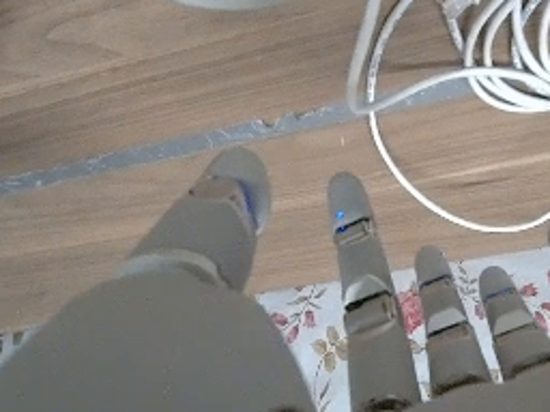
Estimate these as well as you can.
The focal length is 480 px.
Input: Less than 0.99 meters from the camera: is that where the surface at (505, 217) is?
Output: yes
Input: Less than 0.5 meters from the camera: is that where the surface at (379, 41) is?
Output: yes
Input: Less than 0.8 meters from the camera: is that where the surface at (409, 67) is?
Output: yes
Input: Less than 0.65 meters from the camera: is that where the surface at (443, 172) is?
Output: yes
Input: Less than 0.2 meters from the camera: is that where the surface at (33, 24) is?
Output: no
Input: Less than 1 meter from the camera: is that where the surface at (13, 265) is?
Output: yes
